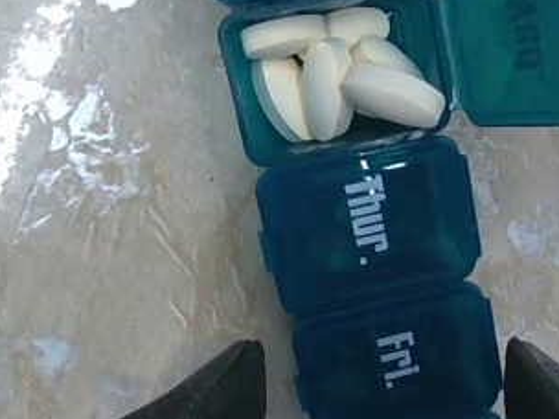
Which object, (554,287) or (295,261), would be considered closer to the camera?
(295,261)

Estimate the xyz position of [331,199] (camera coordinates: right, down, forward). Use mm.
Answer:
(10, -2, 132)

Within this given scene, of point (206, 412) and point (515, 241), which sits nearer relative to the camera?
point (206, 412)

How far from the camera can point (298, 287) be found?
0.441ft

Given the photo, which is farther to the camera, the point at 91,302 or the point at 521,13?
the point at 91,302

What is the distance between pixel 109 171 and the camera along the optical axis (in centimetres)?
15.4

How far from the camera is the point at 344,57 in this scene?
0.439 ft

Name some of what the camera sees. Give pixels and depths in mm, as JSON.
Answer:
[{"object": "strip", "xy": [366, 230], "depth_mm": 133}]

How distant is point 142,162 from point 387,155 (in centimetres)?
5.2

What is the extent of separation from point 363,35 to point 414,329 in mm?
56

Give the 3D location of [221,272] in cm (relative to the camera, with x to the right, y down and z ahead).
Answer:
(-1.2, 1.4, 15.8)

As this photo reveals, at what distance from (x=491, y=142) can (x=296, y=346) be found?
0.203 ft

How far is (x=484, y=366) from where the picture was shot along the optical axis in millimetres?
138

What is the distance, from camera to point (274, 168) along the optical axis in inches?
5.25

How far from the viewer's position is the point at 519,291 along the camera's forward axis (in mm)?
161

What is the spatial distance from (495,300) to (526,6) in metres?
0.076

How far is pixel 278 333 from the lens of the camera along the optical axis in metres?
0.161

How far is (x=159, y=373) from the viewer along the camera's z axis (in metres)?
0.162
